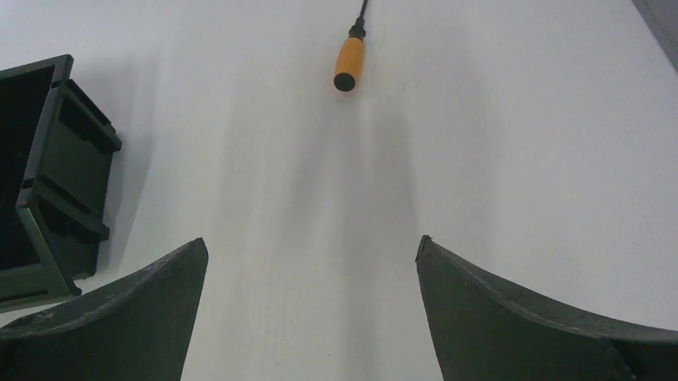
Do you have the screwdriver in sight? (Y/N)
Y
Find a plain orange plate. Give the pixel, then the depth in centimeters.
I can't tell, because I don't see any plain orange plate.
